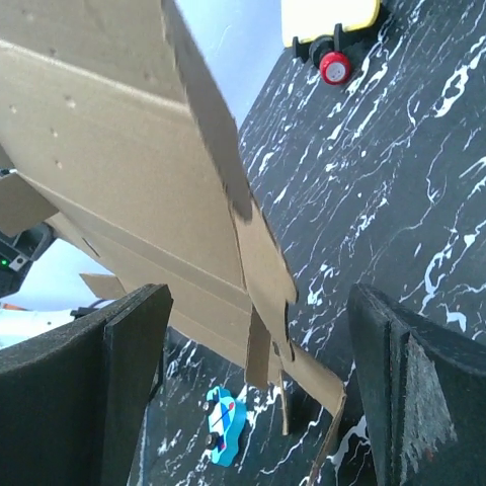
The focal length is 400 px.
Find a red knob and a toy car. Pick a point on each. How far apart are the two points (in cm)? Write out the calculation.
Red knob: pixel (333, 66), depth ≈ 46.9 cm
Toy car: pixel (226, 412), depth ≈ 38.3 cm
Offset across the image ≈ 39.1 cm
Depth offset = 46.9 - 38.3 = 8.6 cm
Straight-line distance = √(offset across the image² + depth offset²) = √(39.1² + 8.6²) = 40.0 cm
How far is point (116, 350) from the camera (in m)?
0.11
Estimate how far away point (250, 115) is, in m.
0.80
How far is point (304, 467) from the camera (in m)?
0.29
